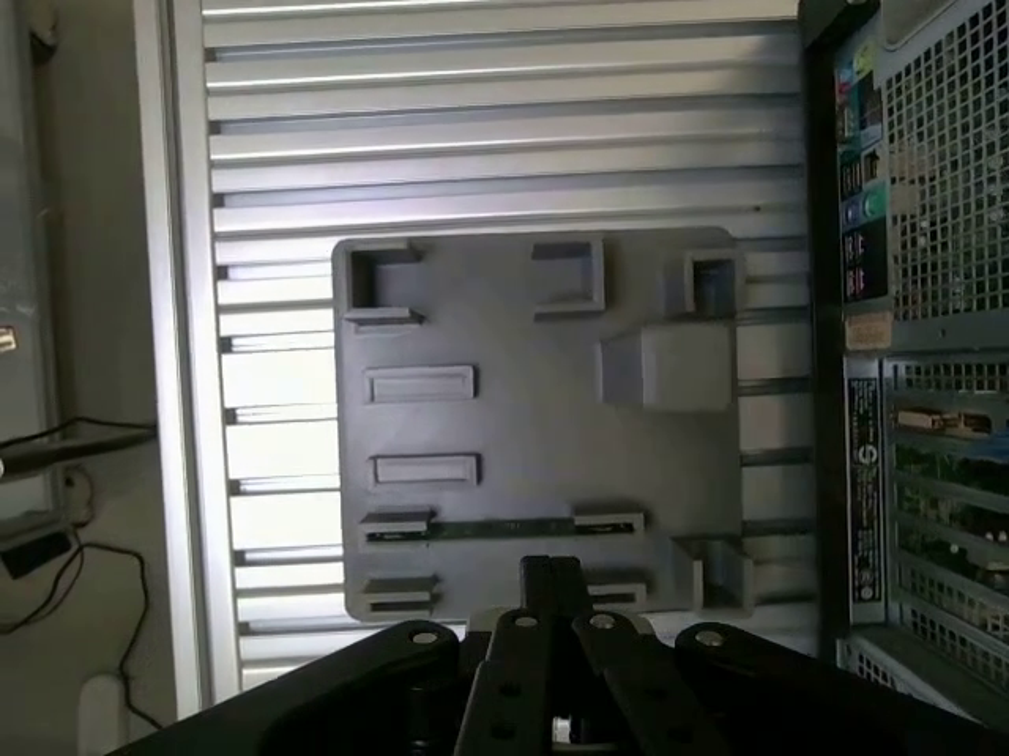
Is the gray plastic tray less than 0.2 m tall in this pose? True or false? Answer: true
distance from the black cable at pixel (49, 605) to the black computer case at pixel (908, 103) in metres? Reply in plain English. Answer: Somewhere around 1.543 m.
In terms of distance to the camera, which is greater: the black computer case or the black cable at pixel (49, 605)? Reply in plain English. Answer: The black cable is further away.
